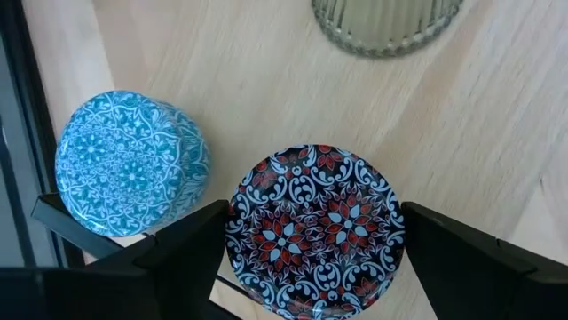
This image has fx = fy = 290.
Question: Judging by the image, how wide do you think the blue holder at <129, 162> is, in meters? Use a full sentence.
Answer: The span of the blue holder at <129, 162> from edge to edge is 0.067 meters.

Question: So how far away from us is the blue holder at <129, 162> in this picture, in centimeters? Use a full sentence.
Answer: The distance from the camera to the blue holder at <129, 162> is 11.9 centimeters.

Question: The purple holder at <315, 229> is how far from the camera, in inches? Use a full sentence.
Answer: The distance between the lens and the purple holder at <315, 229> is 3.8 inches.

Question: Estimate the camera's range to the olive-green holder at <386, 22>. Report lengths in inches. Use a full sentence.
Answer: The olive-green holder at <386, 22> appears at a camera distance of 5.2 inches.

